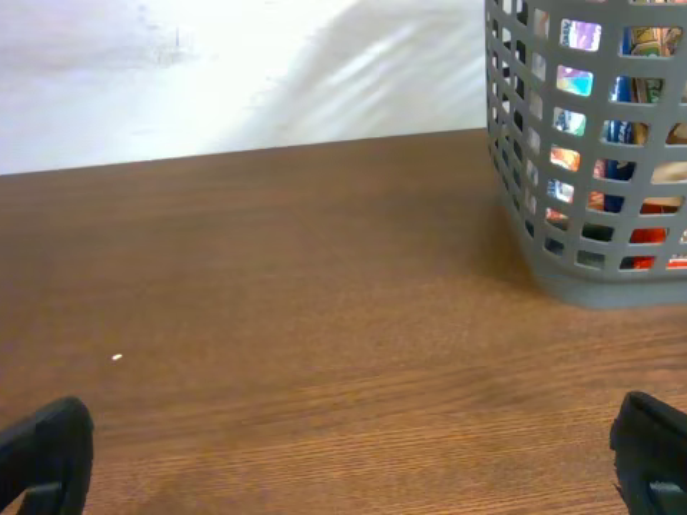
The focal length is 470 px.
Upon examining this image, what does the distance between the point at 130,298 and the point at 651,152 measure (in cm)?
38.0

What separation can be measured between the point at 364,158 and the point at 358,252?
0.193 meters

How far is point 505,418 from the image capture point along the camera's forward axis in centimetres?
26.7

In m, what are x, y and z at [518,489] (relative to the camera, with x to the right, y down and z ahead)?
(0.091, 0.121, 0.234)

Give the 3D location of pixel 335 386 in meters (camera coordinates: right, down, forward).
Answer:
(-0.004, 0.083, 0.298)

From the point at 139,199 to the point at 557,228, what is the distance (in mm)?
431

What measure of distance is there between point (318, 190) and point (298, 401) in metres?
0.269

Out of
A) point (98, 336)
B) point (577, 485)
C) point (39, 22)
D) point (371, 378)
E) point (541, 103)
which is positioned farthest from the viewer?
point (39, 22)

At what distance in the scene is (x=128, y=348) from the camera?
0.344 m

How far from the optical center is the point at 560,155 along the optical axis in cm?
27.0

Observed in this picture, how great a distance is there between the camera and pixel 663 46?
20.1 cm

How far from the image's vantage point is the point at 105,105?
0.567m

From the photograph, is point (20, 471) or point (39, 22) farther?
point (39, 22)

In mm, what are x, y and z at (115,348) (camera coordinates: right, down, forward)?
(-163, 65, 345)

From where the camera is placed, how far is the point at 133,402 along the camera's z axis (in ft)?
0.999

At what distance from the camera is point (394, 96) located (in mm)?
581

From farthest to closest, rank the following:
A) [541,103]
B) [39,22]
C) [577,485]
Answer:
[39,22]
[541,103]
[577,485]

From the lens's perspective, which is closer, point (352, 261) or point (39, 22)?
point (352, 261)

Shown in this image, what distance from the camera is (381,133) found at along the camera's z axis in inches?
23.94

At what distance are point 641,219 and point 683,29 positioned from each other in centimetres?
10.8

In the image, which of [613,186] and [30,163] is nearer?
[613,186]

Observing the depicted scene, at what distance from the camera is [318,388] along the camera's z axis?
11.76 inches

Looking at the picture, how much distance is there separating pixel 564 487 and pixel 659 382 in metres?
0.102
